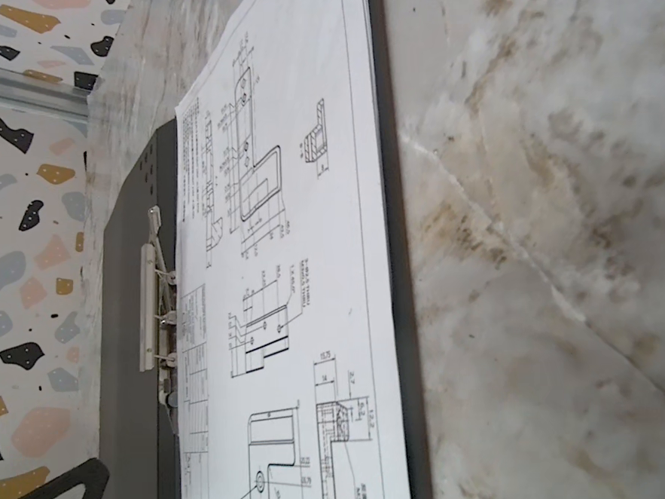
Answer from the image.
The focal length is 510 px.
I need to know if the spot at x=495, y=217 is closer than 2 in to the camera.
Answer: No
Could you estimate how far the spot at x=651, y=273 is from the camera? No need to be exact.
Answer: Approximately 3 in
how far away is the spot at x=210, y=118 from the spot at x=238, y=263
No need to be exact.
Answer: Approximately 4 in
Depth reading at the spot at x=114, y=362? No need to be exact.
Answer: Approximately 19 in
Is the spot at x=238, y=263 located more distant from the camera compared to the spot at x=32, y=350?
Answer: No
